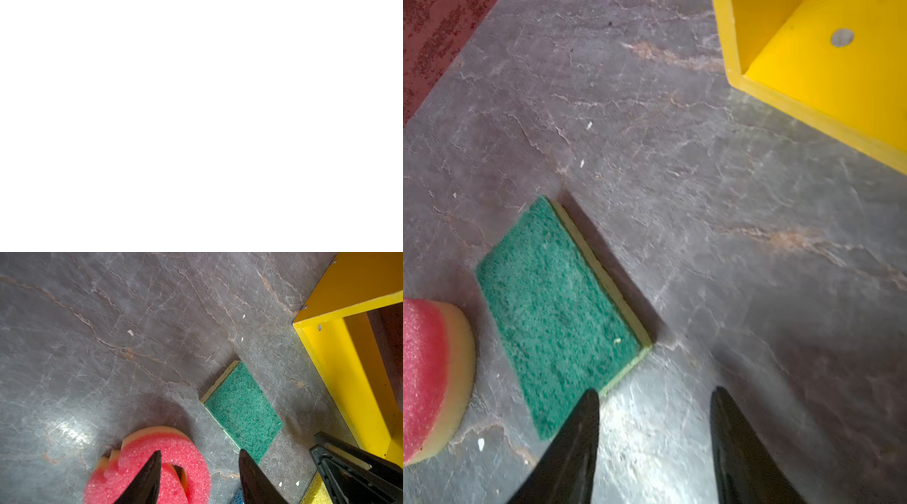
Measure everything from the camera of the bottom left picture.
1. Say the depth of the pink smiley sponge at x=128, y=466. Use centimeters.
about 10.6 cm
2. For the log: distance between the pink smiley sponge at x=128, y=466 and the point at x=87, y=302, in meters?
about 0.131 m
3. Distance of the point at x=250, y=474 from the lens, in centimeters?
about 7.3 cm
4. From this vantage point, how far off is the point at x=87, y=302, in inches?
about 4.8 in
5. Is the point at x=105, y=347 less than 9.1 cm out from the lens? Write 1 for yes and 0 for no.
0
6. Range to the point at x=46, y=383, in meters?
about 0.114 m
